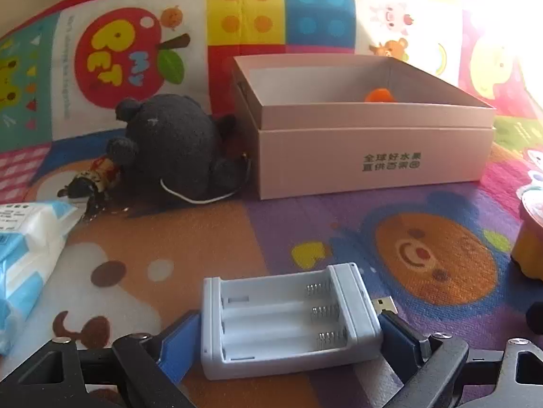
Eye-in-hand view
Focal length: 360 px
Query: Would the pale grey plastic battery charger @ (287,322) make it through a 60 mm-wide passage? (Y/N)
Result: Y.
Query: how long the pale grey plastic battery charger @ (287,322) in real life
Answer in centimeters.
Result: Roughly 7.0 cm.
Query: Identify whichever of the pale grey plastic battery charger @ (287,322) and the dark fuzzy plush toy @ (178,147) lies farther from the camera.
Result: The dark fuzzy plush toy.
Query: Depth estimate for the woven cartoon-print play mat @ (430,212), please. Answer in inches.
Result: Roughly 9.5 in.
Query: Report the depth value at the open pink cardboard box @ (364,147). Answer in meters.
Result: Roughly 0.236 m.
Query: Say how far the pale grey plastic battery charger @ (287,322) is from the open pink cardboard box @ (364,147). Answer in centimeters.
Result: Roughly 14.2 cm.
